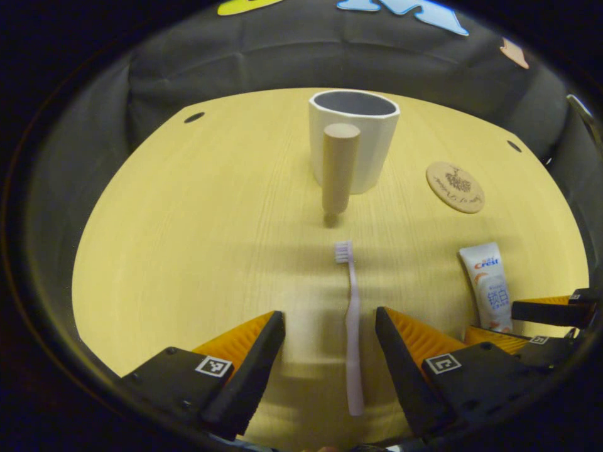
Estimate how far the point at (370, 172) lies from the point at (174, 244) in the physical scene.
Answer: about 23.2 centimeters
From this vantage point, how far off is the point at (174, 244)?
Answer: about 19.6 centimeters
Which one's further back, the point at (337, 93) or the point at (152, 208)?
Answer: the point at (152, 208)
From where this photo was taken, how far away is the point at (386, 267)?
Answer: about 16.7 centimeters
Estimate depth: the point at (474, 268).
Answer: about 14.1 centimeters
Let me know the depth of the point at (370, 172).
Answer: about 18.9 centimeters
